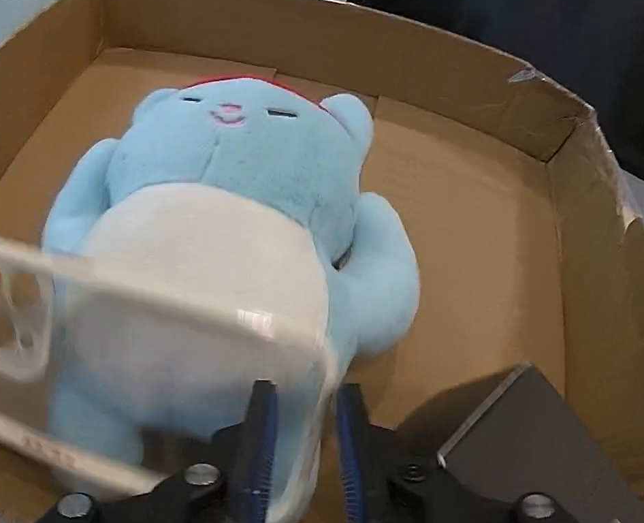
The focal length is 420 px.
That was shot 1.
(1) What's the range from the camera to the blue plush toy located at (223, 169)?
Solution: 14.9 cm
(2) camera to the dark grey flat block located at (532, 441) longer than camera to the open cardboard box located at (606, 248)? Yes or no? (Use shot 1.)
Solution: no
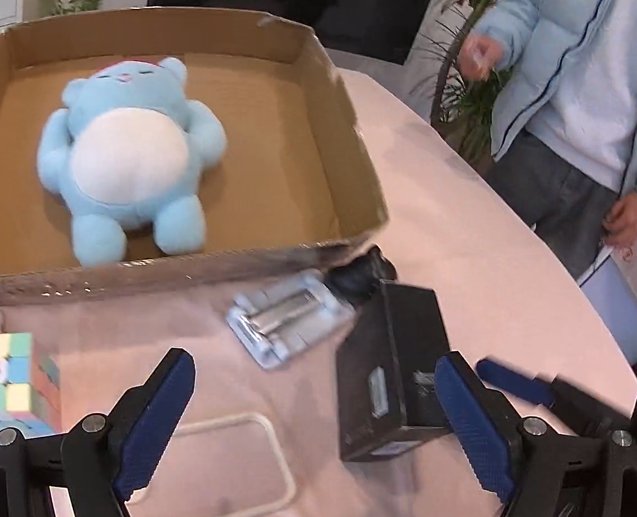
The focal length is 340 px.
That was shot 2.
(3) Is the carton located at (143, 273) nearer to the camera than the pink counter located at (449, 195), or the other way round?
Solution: the carton
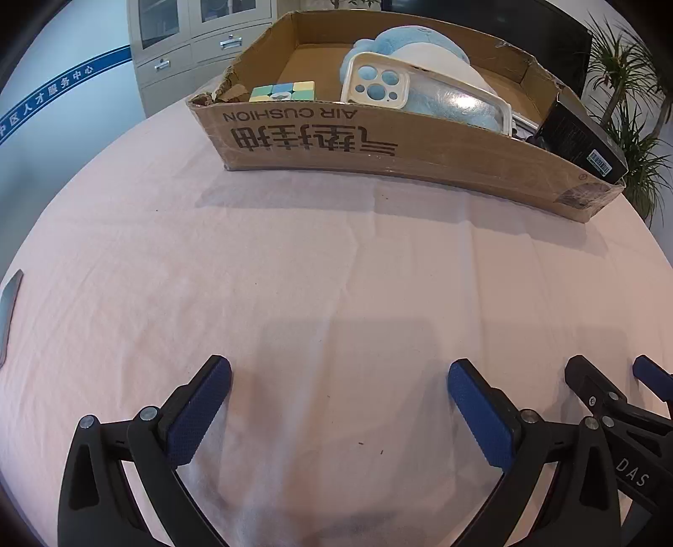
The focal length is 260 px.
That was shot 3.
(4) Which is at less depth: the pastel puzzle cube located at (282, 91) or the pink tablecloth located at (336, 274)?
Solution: the pink tablecloth
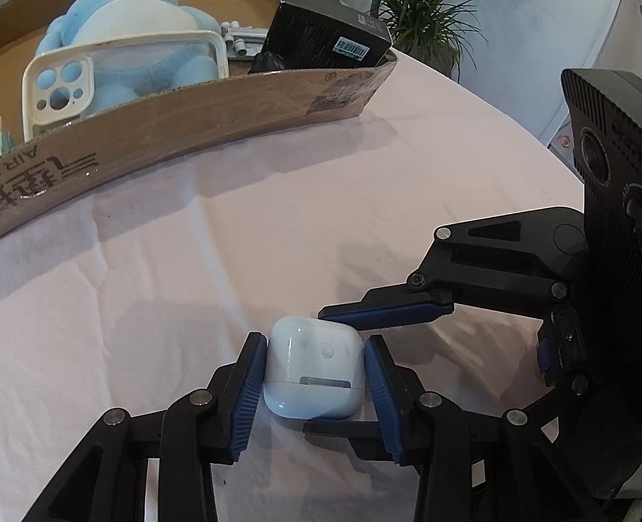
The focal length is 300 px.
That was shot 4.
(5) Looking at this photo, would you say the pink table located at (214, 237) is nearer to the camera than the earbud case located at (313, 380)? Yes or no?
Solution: no
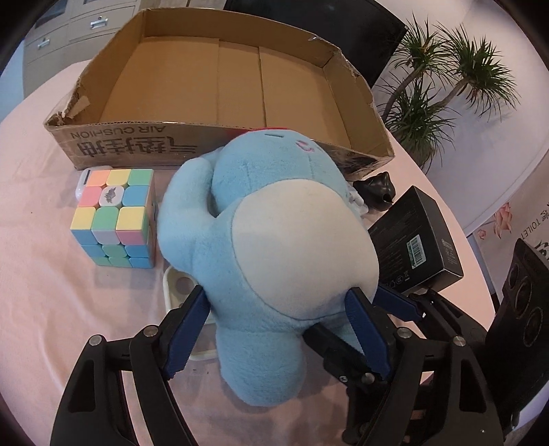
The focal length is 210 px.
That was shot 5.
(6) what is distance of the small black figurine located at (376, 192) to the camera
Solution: 27.7 cm
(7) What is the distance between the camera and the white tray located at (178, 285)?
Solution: 15.0 cm
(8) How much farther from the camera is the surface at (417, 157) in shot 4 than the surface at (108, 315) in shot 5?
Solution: 15.5 cm
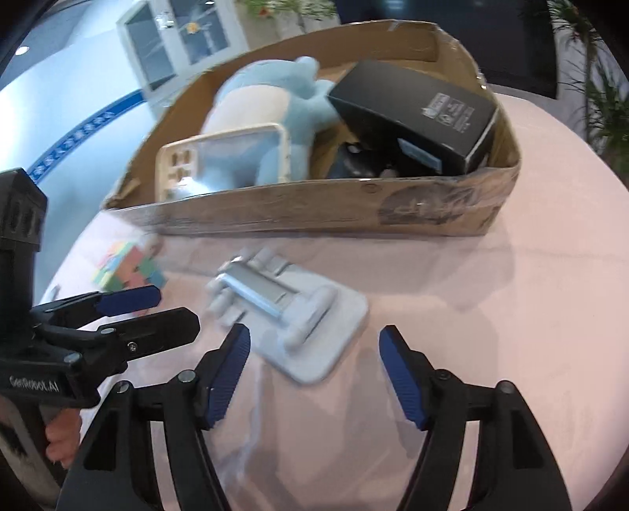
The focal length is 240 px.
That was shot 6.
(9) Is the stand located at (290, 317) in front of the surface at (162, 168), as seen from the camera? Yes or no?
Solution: yes
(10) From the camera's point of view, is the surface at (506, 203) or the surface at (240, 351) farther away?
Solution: the surface at (506, 203)
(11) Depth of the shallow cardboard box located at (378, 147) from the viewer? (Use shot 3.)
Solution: 17.3 cm
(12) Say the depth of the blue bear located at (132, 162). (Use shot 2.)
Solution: 23.8 cm
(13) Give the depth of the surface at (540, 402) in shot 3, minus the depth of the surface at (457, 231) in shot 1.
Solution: -17.6 cm
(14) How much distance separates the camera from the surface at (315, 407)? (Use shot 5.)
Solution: 13.9 cm
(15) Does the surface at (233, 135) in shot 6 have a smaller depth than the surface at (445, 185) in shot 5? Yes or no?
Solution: yes
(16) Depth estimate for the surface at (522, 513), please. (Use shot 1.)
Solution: 6.2 cm
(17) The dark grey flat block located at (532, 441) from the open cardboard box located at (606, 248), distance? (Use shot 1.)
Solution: 18.8 cm
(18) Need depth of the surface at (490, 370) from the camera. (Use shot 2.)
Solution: 25.5 cm
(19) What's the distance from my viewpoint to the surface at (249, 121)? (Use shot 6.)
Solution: 18.3 cm
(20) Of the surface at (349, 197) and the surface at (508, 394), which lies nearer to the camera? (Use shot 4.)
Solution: the surface at (508, 394)
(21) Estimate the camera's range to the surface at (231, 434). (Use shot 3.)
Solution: 9.4 cm
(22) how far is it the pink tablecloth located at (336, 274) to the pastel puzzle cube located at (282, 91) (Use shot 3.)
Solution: 16.1 cm
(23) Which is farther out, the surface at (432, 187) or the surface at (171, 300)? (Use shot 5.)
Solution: the surface at (432, 187)
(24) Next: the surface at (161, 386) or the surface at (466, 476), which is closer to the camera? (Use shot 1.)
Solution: the surface at (466, 476)
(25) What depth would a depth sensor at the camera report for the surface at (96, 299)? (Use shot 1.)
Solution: 12.8 cm
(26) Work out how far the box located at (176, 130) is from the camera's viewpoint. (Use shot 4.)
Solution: 15.4 cm
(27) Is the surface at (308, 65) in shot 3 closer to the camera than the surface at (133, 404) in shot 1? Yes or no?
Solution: no
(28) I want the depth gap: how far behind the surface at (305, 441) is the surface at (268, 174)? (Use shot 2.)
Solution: 15.5 cm
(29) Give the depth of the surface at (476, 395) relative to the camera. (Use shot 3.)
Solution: 8.0 cm
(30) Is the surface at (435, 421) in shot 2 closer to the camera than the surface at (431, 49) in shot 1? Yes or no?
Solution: yes
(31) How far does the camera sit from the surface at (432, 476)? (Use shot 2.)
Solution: 23.7 cm
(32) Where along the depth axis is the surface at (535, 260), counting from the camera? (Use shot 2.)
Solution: 53.8 cm
